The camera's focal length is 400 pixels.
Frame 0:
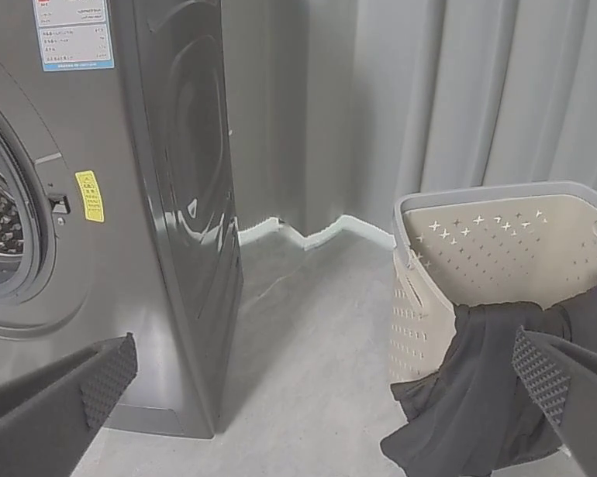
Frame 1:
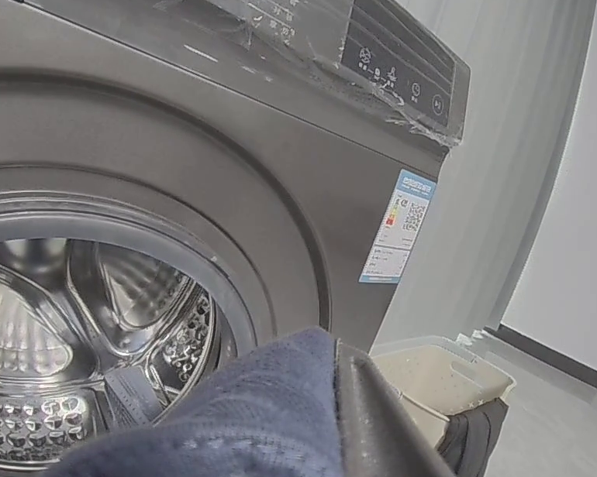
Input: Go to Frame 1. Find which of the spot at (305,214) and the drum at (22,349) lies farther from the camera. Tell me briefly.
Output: Farther: the drum at (22,349)
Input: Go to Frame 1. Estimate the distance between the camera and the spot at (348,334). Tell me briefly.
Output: I'd say 15.6 inches.
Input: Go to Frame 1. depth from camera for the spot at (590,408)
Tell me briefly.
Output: I'd say 64.9 inches.
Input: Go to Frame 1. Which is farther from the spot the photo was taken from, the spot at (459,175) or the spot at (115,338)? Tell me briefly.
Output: The farther one is the spot at (459,175).
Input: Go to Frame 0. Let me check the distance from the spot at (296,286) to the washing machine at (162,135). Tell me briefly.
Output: It's about 24.7 inches.
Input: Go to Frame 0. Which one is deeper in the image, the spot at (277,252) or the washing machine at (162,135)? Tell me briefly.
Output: The spot at (277,252) is further away.
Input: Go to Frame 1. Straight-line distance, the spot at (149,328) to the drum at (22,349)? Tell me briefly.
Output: 7.5 inches or so.
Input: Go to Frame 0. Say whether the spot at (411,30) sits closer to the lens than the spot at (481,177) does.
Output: yep
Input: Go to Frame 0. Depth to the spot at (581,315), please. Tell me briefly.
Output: Its depth is about 16.1 inches.
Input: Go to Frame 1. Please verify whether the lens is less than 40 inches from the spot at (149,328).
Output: yep
